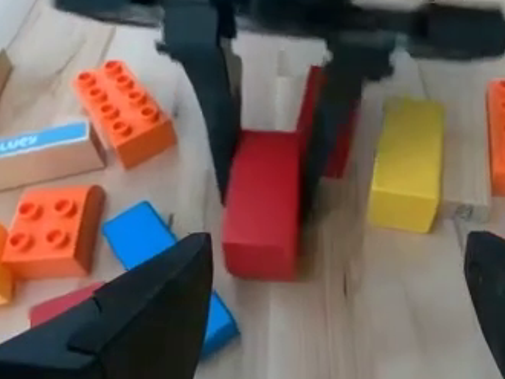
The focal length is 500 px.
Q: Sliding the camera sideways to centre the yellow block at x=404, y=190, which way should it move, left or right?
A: right
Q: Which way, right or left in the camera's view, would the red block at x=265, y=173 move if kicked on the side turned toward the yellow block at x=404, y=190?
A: left
